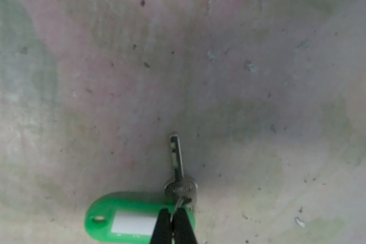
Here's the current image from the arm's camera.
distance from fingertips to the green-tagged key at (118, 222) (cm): 2.2
